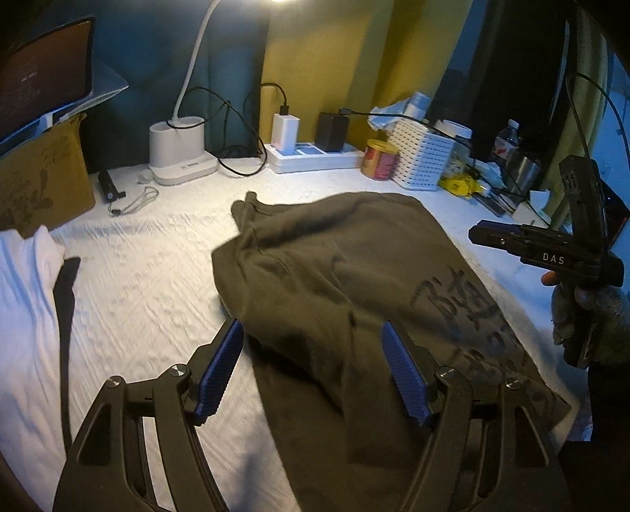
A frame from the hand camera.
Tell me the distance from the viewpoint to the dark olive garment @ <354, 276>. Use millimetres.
The camera is 191 mm from the dark olive garment @ <354, 276>.
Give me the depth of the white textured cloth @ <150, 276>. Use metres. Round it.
About 0.18 m from the camera.
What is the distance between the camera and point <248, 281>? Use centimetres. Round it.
It's roughly 17 cm from the lens.
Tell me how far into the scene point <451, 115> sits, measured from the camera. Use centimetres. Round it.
Somewhere near 66 cm.
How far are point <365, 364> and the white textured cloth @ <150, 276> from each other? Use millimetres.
It's about 184 mm.
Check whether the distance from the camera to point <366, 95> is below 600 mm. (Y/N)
Y.
